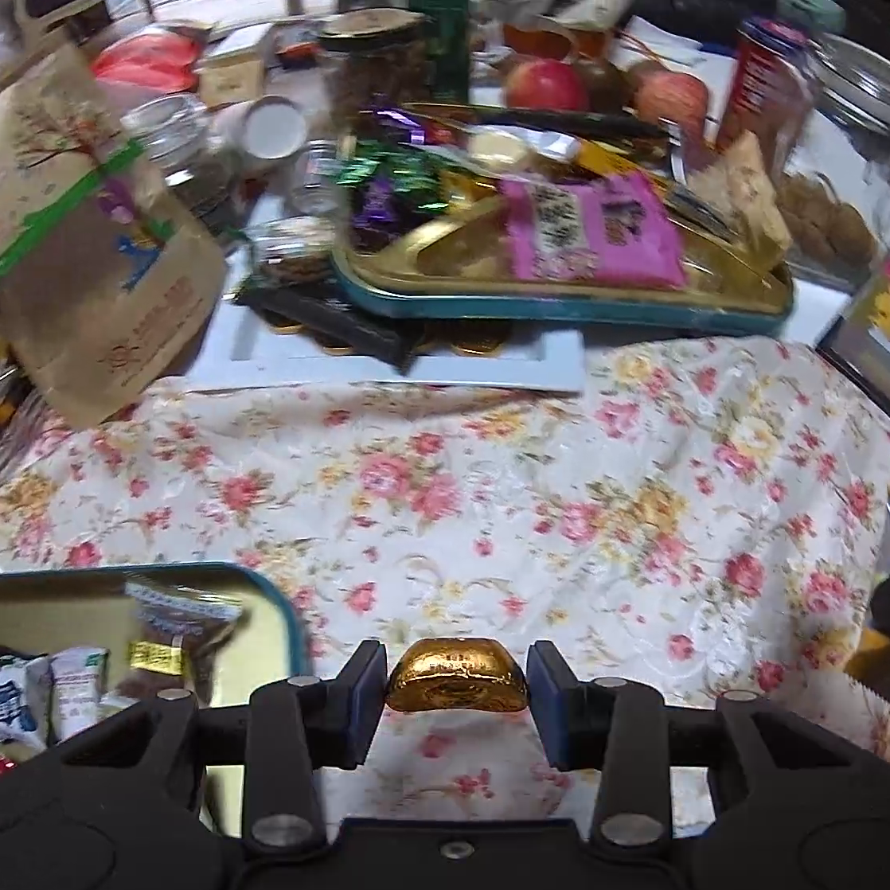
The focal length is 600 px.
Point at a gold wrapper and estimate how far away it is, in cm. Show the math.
Position in the image: (443, 671)
Endpoints: (456, 707), (457, 637)
Span in the image = √((457 - 456)² + (707 - 637)²) = 70 px
Actual span ≈ 1.7 cm
Depth = focal length × actual span / span in the image = 600 × 1.7 / 70 = 14.6 cm
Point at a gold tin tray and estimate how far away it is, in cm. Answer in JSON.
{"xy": [40, 606], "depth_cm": 28.8}
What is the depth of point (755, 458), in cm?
31.9
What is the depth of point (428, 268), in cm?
30.7
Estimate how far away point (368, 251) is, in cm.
30.4
